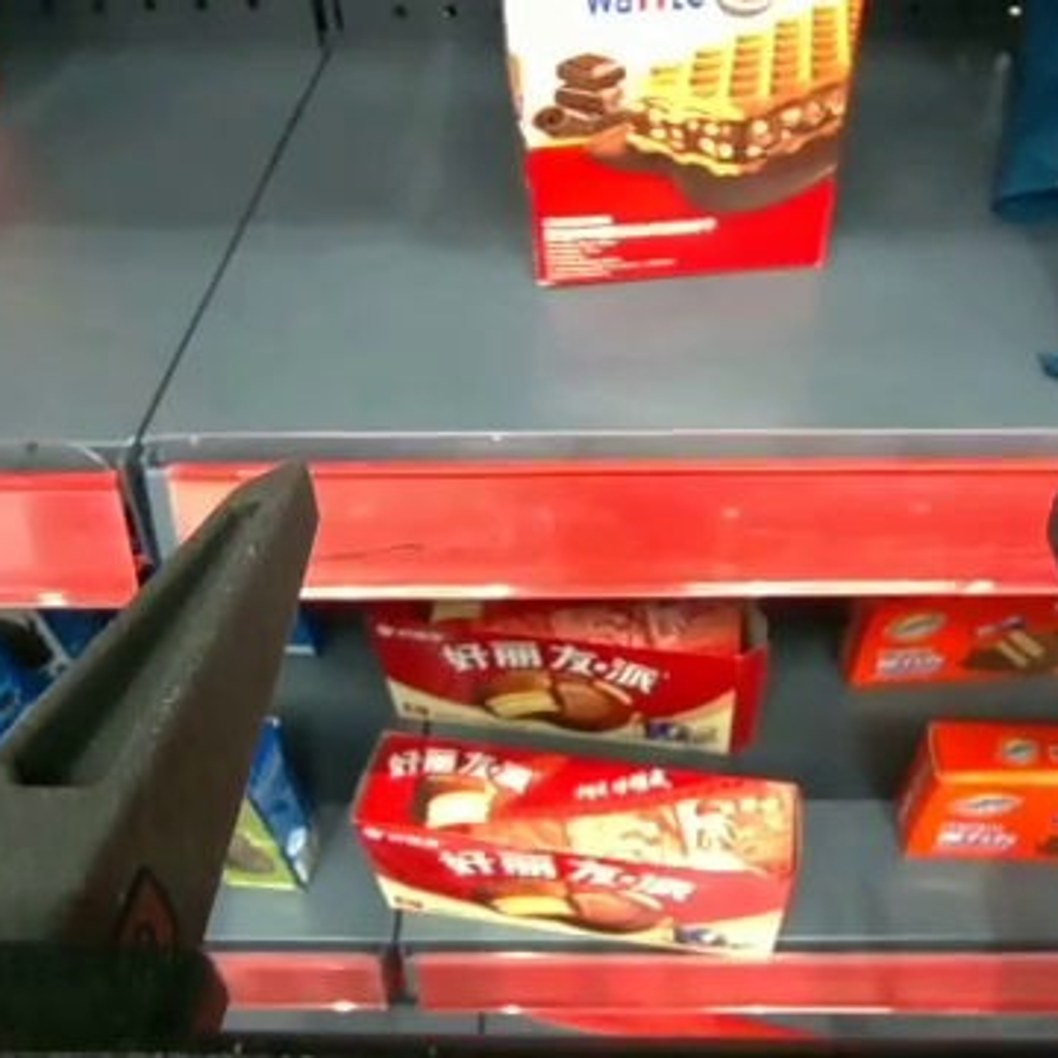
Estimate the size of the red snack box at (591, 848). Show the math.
Physical span ≈ 24.2 cm
Opposite edges: (353, 818), (793, 874)
Apparent span = √((793 - 353)² + (874 - 818)²) = 444 px
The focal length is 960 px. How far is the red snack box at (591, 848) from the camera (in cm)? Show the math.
Distance from the camera = focal length × physical span / apparent span = 960 × 24.2 / 444 = 52.3 cm
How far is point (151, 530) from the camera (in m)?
0.286
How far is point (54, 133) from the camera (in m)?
0.411
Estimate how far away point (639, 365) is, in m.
0.296
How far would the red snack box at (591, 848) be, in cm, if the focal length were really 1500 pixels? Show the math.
Distance from the camera = focal length × physical span / apparent span = 1500 × 24.2 / 444 = 81.8 cm
